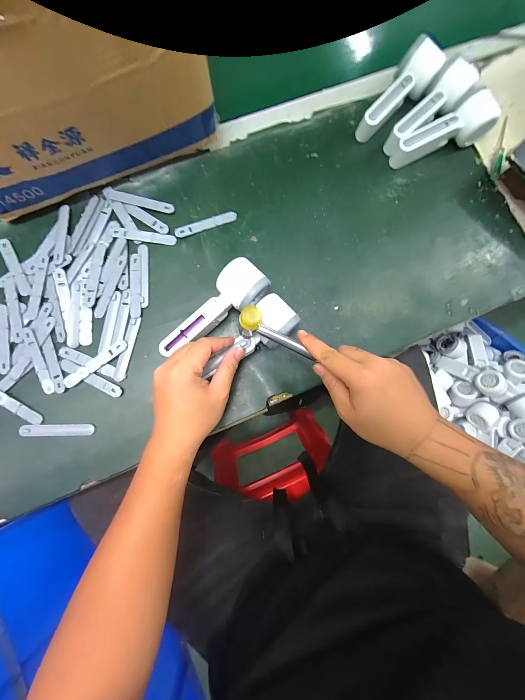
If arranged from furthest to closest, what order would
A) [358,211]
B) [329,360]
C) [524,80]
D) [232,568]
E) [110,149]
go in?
1. [524,80]
2. [358,211]
3. [232,568]
4. [110,149]
5. [329,360]

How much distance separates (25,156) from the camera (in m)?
0.313

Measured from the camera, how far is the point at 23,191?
35.7cm

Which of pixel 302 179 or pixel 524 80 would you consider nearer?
pixel 302 179

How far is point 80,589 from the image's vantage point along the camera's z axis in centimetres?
24.6

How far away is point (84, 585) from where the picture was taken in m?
0.246

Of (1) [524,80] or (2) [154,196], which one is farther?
(1) [524,80]

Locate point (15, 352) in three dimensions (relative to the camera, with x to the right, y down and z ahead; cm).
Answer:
(-33.8, 0.4, 37.4)

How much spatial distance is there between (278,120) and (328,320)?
13.29 inches

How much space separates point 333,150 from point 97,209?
38.3 cm

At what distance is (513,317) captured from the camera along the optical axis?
4.221 ft

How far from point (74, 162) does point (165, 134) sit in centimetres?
11.9

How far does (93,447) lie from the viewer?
0.363m

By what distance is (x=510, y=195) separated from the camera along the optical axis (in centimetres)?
44.1

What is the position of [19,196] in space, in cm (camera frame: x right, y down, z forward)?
(-32.1, -20.3, 36.2)

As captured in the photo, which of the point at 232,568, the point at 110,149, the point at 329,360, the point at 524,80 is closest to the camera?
the point at 329,360

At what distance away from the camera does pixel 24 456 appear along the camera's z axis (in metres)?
0.361

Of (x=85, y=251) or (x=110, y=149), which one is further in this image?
(x=85, y=251)

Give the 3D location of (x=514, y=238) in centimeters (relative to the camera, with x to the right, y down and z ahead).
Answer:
(40.6, -17.9, 44.0)

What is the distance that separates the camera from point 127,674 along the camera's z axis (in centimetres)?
22.5

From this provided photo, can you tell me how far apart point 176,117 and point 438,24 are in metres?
1.866

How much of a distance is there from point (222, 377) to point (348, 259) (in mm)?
266

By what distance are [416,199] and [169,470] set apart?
0.525 meters
